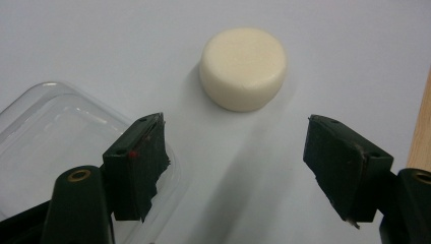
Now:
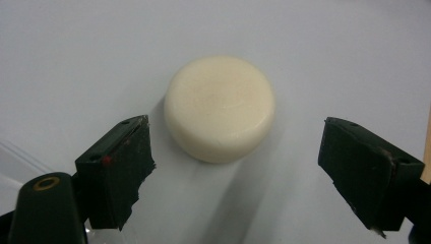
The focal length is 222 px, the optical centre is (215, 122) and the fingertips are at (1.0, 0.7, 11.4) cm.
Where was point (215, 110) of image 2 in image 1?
[240, 64]
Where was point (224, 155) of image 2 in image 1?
[246, 99]
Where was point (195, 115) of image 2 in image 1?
[225, 67]
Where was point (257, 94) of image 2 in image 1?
[273, 53]
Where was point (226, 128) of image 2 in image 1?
[248, 77]
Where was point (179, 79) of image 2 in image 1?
[212, 43]
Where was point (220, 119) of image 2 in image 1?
[243, 71]
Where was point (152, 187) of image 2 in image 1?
[186, 131]
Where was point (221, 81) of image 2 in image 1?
[244, 45]
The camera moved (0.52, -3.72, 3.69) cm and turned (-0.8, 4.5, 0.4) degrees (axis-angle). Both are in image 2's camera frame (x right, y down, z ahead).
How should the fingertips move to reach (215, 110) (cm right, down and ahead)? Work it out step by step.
In image 1: (240, 64)
Lens distortion: small
Corrected for the turn = (240, 64) rotated by (0.8, -4.5, -0.4) degrees = (222, 61)
Shift in y = 61 - 110 = -49 px
Pixels from centre = 61 - 122 = -61 px
Depth = (focal length · move down - pixels from centre · move ahead) / shift = (222 · (-3.72) - (-61) · 3.69) / (-49) = (-825.84 - (-225.09)) / (-49) = -600.75 / (-49) = 12.3 cm
Right of the camera = (x - centre x) · depth / focal length = (215 - 215) · 12.3 / 222 = 0.0 cm
Down from the camera = (y - centre y) · depth / focal length = (110 - 122) · 12.3 / 222 = -0.7 cm
From the fingertips = (right, down, depth) - fingertips = (0.0, -0.7, 12.3) - (1.0, 0.7, 11.4) = (-1.0, -1.4, 0.9) cm
Between the fingers? maybe
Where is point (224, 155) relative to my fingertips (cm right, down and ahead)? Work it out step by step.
In image 1: (246, 99)
Lens distortion: small
Corrected for the turn = (246, 99) rotated by (0.8, -4.5, -0.4) degrees = (228, 96)
Shift in y = 96 - 155 = -59 px
Pixels from centre = 96 - 122 = -26 px
Depth = (focal length · move down - pixels from centre · move ahead) / shift = (222 · (-3.72) - (-26) · 3.69) / (-59) = (-825.84 - (-95.94)) / (-59) = -729.9 / (-59) = 12.4 cm
Right of the camera = (x - centre x) · depth / focal length = (224 - 215) · 12.4 / 222 = 0.5 cm
Down from the camera = (y - centre y) · depth / focal length = (155 - 122) · 12.4 / 222 = 1.8 cm
From the fingertips = (right, down, depth) - fingertips = (0.5, 1.8, 12.4) - (1.0, 0.7, 11.4) = (-0.5, 1.1, 1.0) cm
Between the fingers? maybe
